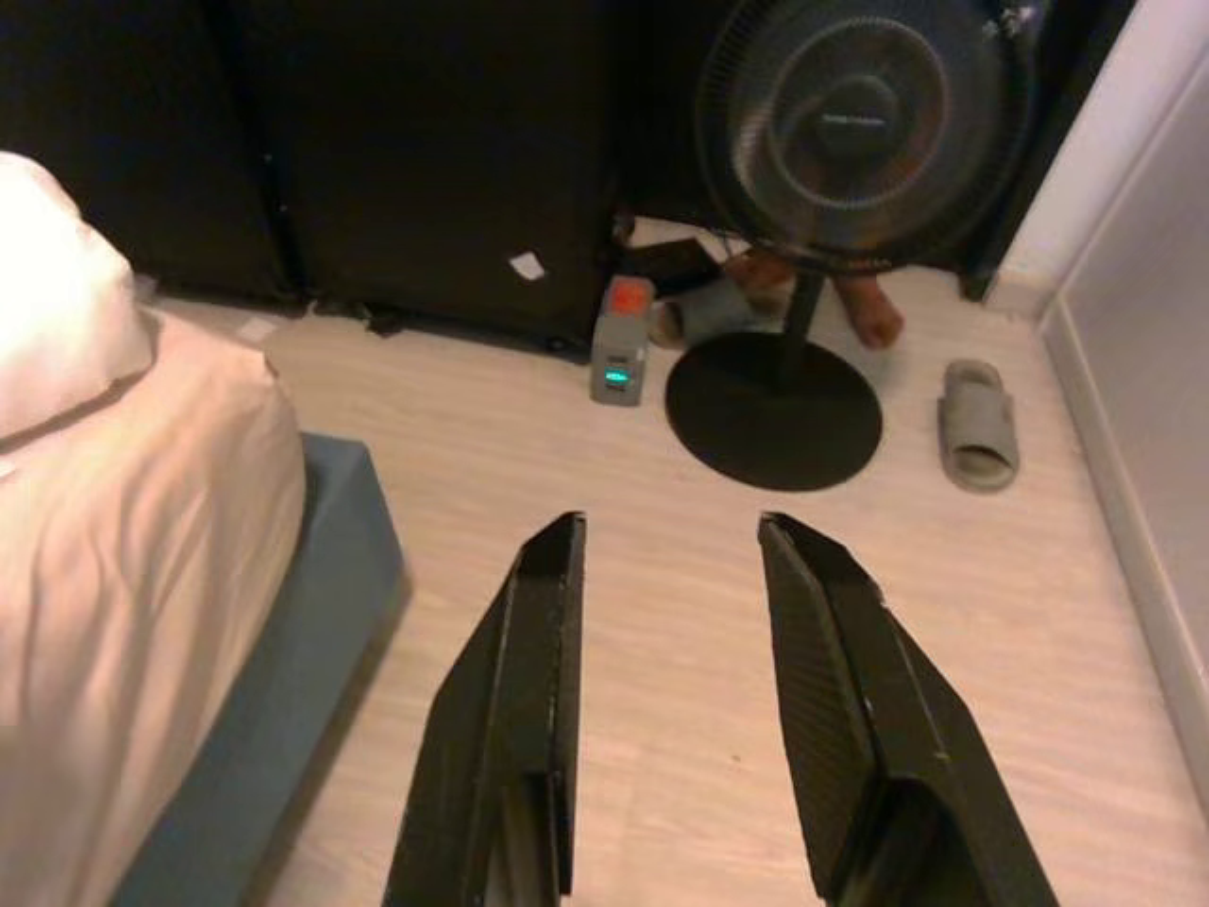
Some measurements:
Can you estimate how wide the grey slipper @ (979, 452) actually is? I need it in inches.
That'd be about 4.0 in.

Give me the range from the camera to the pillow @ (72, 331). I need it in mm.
It's roughly 435 mm from the lens.

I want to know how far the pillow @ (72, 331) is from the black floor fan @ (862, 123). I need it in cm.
About 73.8 cm.

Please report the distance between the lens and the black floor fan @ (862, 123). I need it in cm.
Looks like 80.9 cm.

